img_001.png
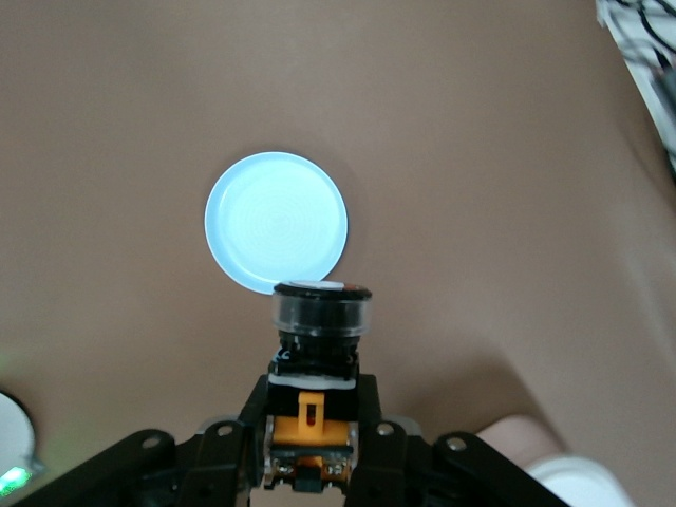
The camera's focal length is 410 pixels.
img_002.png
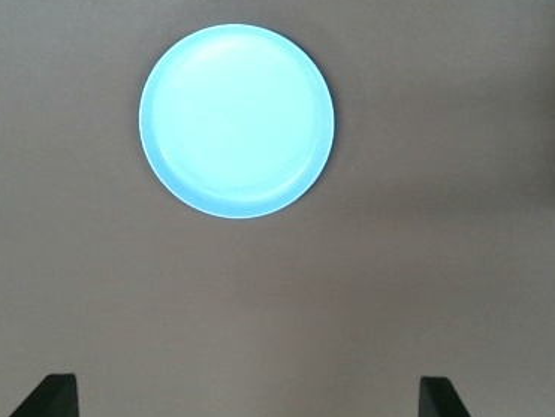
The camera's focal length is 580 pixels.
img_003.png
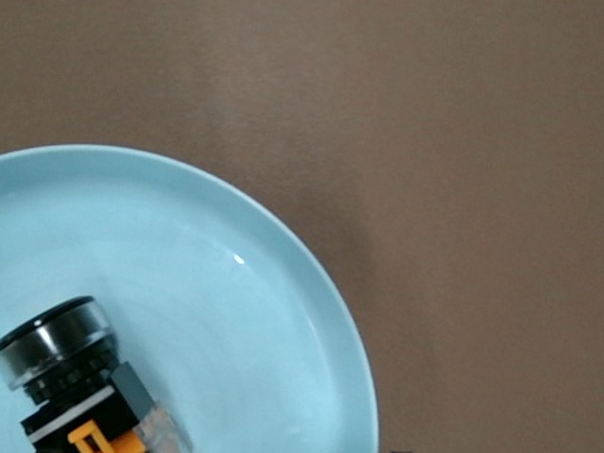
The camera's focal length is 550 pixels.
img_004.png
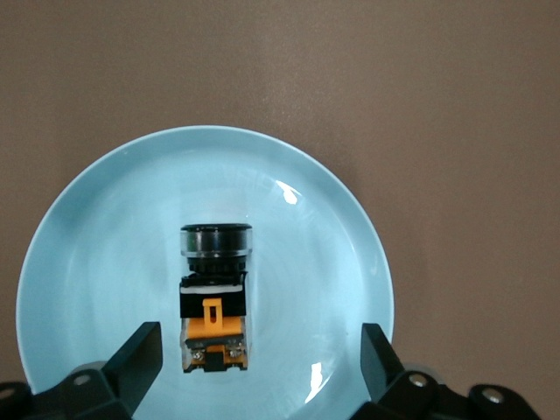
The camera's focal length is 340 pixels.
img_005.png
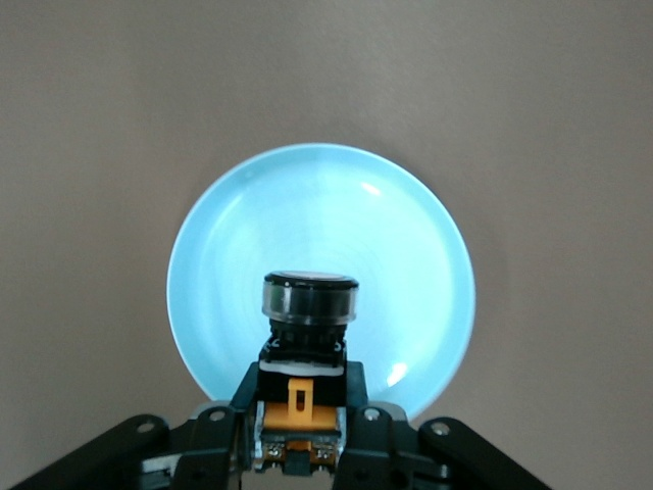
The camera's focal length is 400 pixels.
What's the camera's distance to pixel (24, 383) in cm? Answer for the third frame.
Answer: 14.8 centimeters.
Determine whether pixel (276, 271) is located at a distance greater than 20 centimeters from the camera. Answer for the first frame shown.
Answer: Yep.
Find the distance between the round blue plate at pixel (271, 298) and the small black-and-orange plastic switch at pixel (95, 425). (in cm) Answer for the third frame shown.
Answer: 6.9 centimeters.
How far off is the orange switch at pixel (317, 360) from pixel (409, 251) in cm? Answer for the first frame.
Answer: 43.4 centimeters.
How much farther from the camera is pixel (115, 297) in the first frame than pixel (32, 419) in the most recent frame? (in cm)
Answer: 29.2 centimeters.
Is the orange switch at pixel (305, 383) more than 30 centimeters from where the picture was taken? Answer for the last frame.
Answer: Nope.
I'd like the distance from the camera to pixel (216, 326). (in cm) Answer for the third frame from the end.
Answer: 18.3 centimeters.
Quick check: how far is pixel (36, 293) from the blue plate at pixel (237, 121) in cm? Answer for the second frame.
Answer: 28.9 centimeters.
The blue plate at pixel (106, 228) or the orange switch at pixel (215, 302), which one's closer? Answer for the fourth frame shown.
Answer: The orange switch.
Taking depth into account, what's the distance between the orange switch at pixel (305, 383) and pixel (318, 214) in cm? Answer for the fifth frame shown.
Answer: 13.9 centimeters.
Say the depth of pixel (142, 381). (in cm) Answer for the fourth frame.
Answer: 13.1 centimeters.
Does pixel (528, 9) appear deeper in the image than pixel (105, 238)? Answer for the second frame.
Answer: Nope.
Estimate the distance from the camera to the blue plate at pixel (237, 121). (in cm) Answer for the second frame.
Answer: 56.3 centimeters.
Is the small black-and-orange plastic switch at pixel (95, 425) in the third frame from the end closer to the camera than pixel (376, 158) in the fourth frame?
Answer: Yep.
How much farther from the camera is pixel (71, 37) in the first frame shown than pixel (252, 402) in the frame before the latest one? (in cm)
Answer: 33.1 centimeters.
